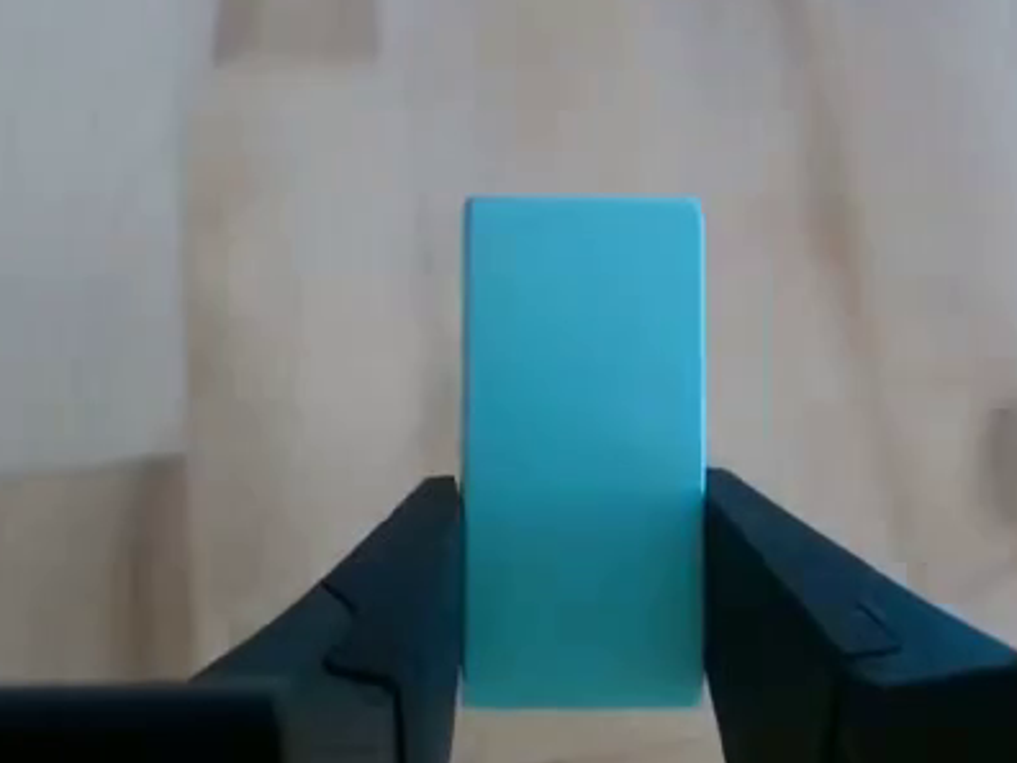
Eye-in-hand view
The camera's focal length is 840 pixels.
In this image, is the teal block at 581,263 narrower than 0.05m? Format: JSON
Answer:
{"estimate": true}
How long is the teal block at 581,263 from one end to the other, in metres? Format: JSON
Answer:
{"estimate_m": 0.057}
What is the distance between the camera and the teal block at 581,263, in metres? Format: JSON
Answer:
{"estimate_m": 0.096}
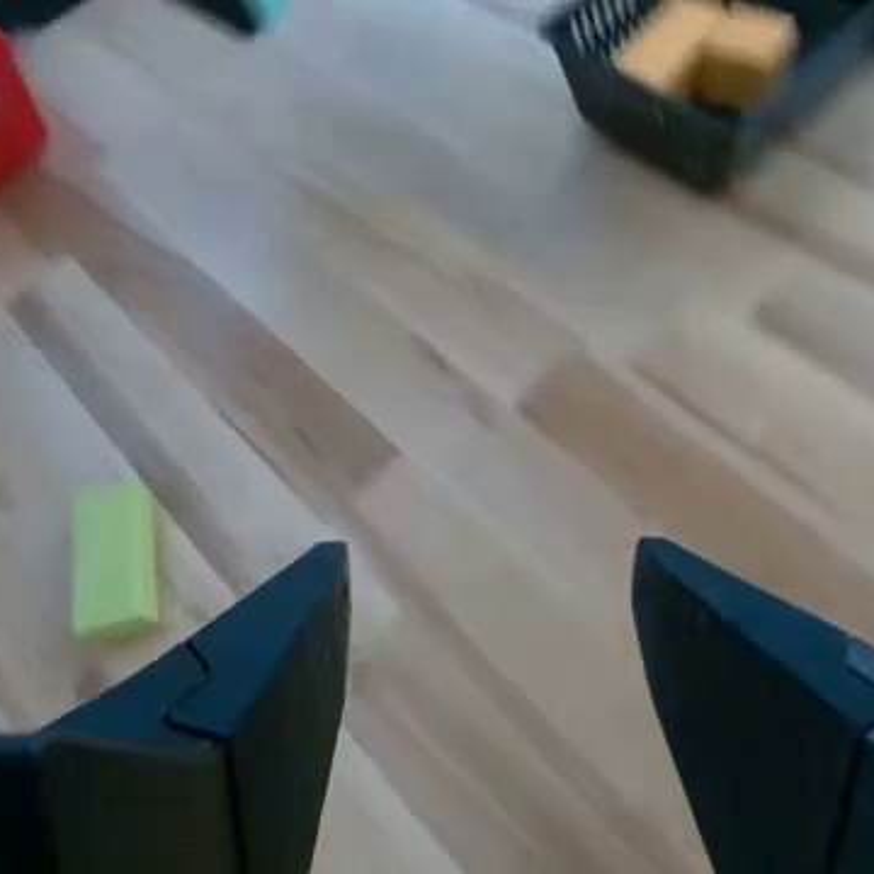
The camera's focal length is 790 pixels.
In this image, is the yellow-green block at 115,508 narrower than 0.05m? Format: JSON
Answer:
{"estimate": true}
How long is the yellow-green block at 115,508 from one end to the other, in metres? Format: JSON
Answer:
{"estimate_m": 0.063}
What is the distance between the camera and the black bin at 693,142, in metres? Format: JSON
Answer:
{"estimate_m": 0.341}
